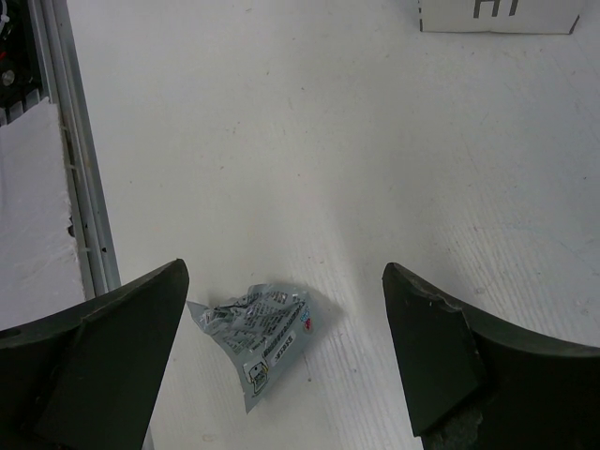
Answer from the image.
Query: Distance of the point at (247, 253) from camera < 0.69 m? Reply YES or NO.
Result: YES
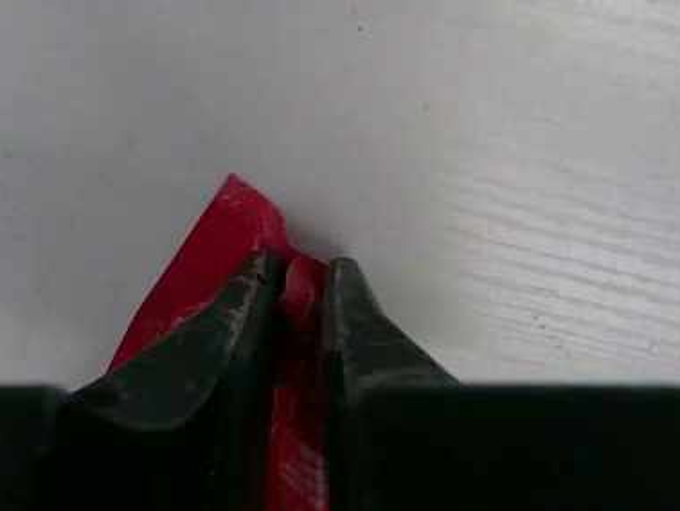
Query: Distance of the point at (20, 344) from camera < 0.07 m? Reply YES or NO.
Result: NO
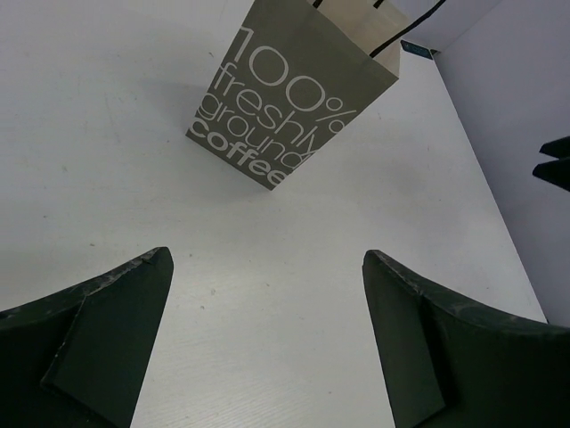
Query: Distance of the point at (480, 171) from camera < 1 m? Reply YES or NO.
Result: YES
